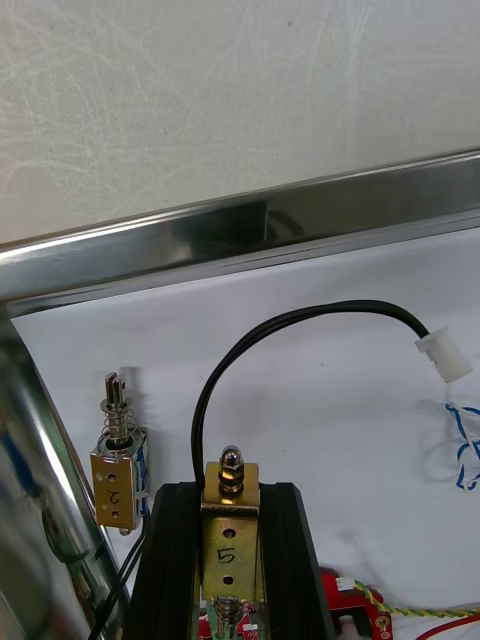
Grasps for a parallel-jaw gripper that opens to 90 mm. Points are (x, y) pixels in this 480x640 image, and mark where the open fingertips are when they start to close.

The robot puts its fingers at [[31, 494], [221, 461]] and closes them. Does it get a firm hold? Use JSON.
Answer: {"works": false, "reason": "blocked"}

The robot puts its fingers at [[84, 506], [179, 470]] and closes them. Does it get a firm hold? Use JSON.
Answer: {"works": true}

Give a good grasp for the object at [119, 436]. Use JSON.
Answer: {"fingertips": [[63, 449], [180, 447]]}

